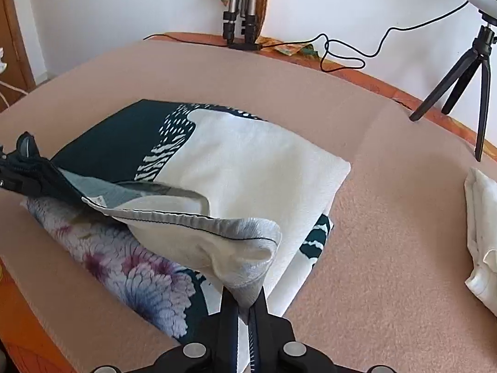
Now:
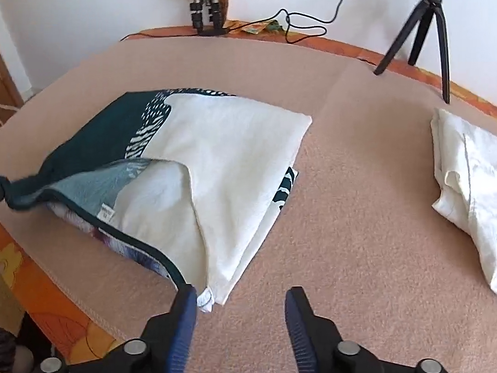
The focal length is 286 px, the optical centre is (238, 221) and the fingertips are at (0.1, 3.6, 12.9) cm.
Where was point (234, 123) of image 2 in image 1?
[266, 155]
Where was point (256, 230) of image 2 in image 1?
[276, 285]
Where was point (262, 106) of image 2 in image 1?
[299, 140]
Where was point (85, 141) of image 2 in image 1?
[90, 147]
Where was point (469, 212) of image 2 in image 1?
out of view
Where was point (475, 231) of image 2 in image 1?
out of view
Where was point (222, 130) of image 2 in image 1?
[252, 161]
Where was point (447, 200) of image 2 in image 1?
[481, 278]
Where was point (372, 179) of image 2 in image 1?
[407, 245]
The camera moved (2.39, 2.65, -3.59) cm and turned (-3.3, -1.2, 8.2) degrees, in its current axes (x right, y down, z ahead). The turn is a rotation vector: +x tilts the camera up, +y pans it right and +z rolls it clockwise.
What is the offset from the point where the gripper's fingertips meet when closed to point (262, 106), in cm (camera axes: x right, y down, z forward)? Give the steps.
In image 1: (299, 140)
Lens distortion: small
Without the rotation = (299, 140) rotated by (3.3, 1.2, -8.2) degrees = (293, 113)
Parallax in x = 293 − 262 = 31 px
Pixels from centre = 293 − 238 = 55 px
Depth = (focal length × move right − pixels from centre × move ahead) ÷ parallax = (286 × 2.39 − 55 × (-3.59)) ÷ 31 = (683.54 − (-197.45)) ÷ 31 = 880.99 ÷ 31 = 28.4 cm
Right of the camera ≈ 2.6 cm
Down from the camera ≈ -12.0 cm
From the fingertips = (right, down, depth) − fingertips = (2.6, -12.0, 28.4) − (0.1, 3.6, 12.9) = (2.5, -15.6, 15.5) cm
Would the fingertips close on that exact spot? no
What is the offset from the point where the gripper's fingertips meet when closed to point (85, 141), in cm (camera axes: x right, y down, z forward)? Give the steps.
In image 1: (90, 147)
Lens distortion: too large to triangulate
Depth by eye ≈ 28.4 cm
Right of the camera ≈ -17.4 cm
Down from the camera ≈ -9.1 cm
From the fingertips = (right, down, depth) − fingertips = (-17.4, -9.1, 28.4) − (0.1, 3.6, 12.9) = (-17.5, -12.7, 15.5) cm
Would the fingertips close on that exact spot? no
